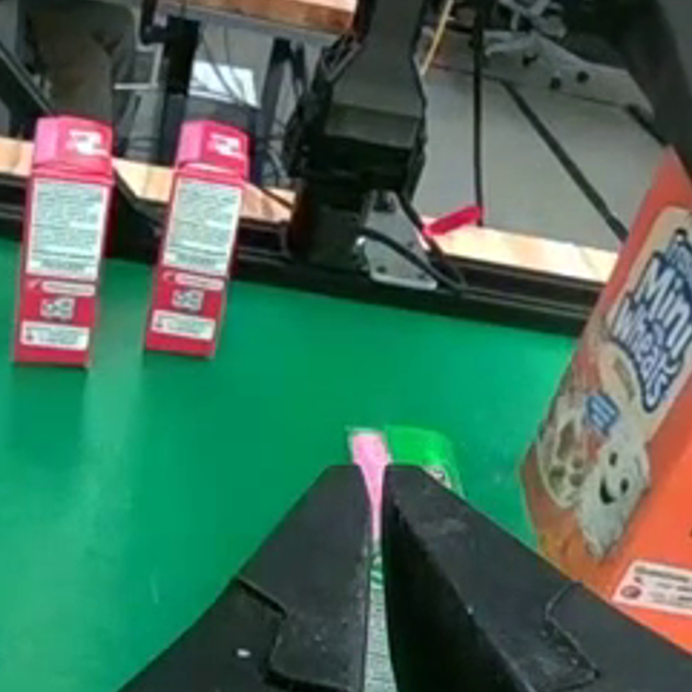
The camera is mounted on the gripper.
How long do you think the red box seen at x=73, y=145 is?
1) 13.6 centimetres 2) 21.9 centimetres 3) 35.1 centimetres
1
Could you tell me the width of the red box seen at x=73, y=145?
1) 4.0 centimetres 2) 10.1 centimetres 3) 6.3 centimetres 4) 2.5 centimetres
1
How far from the camera would you say the red box seen at x=73, y=145 is?
1) 49.1 centimetres 2) 95.2 centimetres
1
